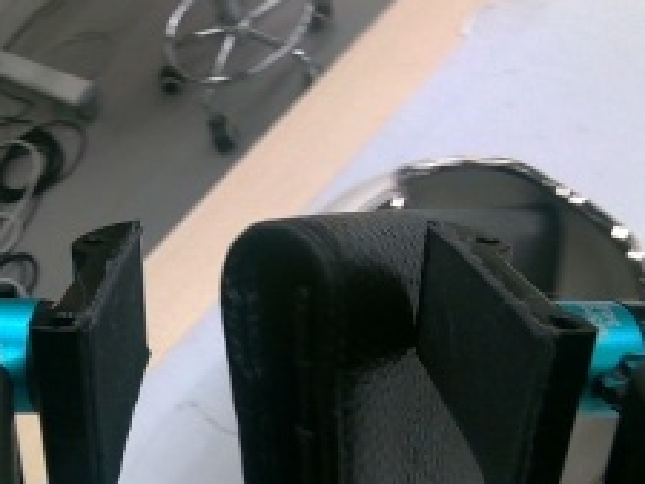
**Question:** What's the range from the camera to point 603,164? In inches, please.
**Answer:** 13.5 inches

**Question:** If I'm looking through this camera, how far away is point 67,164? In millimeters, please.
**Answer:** 1434 millimeters

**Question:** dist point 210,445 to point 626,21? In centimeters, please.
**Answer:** 33.6 centimeters

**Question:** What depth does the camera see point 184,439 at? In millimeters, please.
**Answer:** 308 millimeters

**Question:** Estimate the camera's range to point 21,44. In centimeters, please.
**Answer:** 174.8 centimeters

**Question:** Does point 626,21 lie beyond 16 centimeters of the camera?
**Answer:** yes

